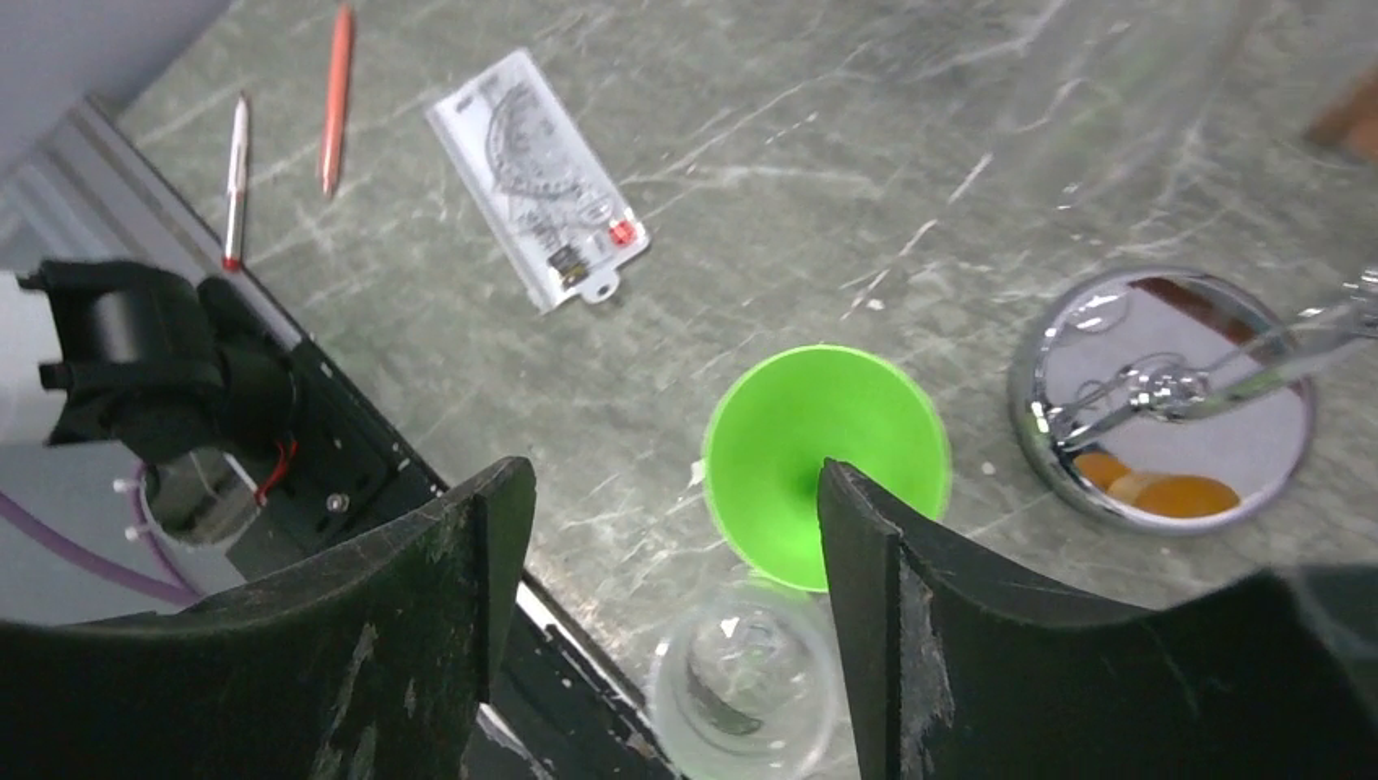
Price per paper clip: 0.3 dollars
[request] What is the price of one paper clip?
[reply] 0.3 dollars
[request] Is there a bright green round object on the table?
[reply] Yes, a bright green bowl-like object is on the table.
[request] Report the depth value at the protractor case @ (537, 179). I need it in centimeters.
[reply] 45.8 cm
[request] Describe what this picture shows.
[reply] Two dark gripper fingers reach over a grey-green marbled surface holding a green bowl, a clear round container, a shiny round base, two pens and a flat pack with a protractor.
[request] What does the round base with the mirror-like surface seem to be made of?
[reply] It seems to be made of shiny, chrome-like metal.
